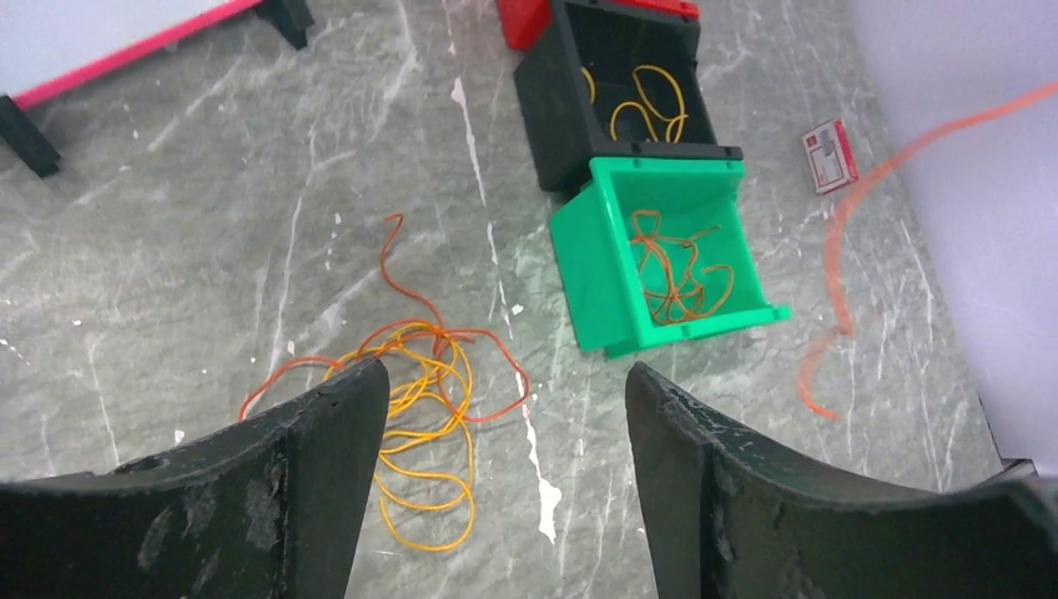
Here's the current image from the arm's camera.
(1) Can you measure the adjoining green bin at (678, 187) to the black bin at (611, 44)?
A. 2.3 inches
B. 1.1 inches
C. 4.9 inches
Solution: C
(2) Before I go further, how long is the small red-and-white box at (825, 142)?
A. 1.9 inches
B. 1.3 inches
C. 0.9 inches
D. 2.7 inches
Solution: D
